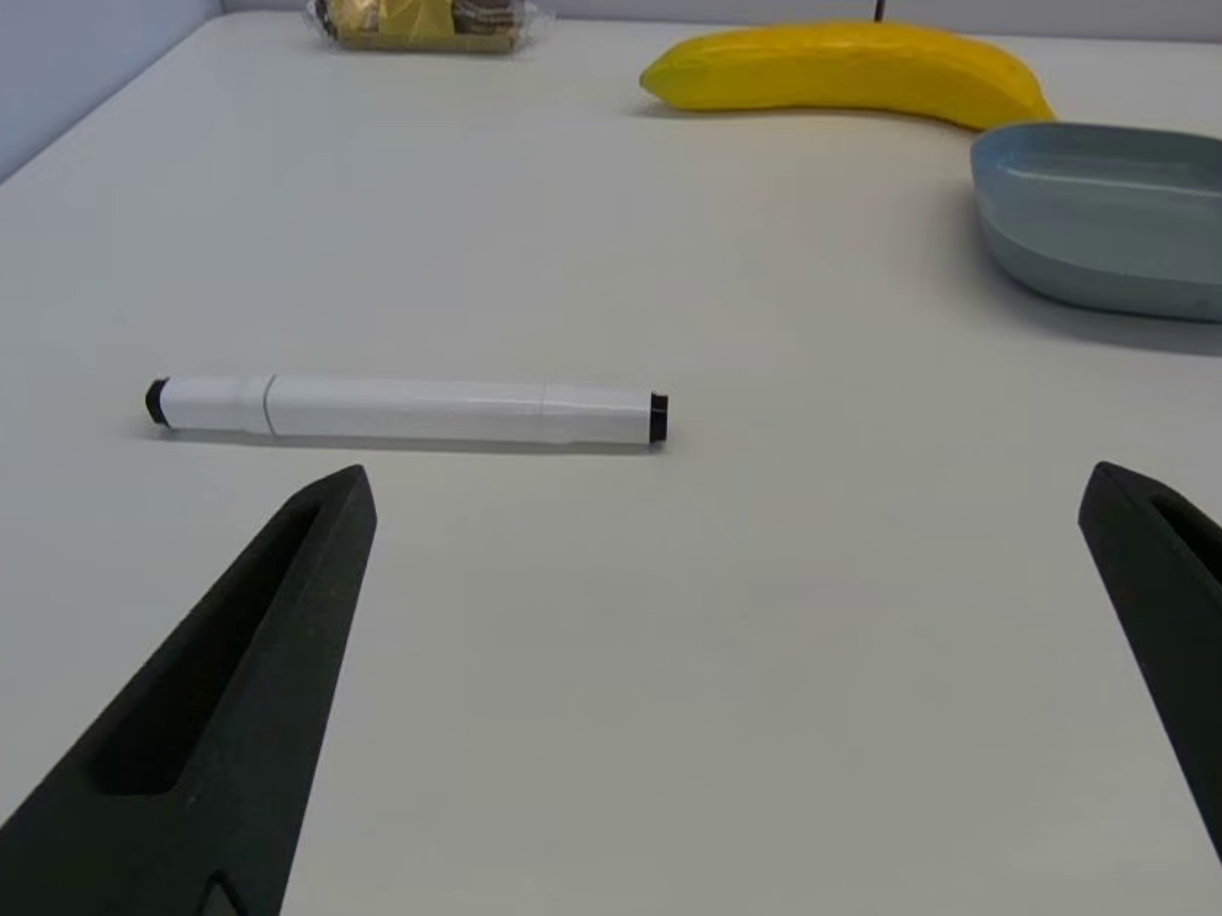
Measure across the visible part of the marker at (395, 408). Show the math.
Actual span: about 15.6 cm
Edges: (146, 402), (665, 415)
Span in the image = sqrt((665 - 146)^2 + (415 - 402)^2) = 519 px
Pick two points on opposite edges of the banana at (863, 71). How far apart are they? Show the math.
Actual span: about 17.9 cm
Edges: (660, 58), (1038, 83)
Span in the image = sqrt((1038 - 660)^2 + (83 - 58)^2) = 379 px
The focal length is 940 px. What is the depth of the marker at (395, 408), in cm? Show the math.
Distance = focal length * actual span / span in the image = 940 * 15.6 / 519 = 28.3 cm
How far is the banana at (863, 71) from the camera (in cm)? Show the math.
Distance = focal length * actual span / span in the image = 940 * 17.9 / 379 = 44.4 cm
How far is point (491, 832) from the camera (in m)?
0.192
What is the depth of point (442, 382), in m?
0.284
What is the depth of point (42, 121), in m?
0.437
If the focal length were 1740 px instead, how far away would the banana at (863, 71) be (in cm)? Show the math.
Distance = focal length * actual span / span in the image = 1740 * 17.9 / 379 = 82.2 cm
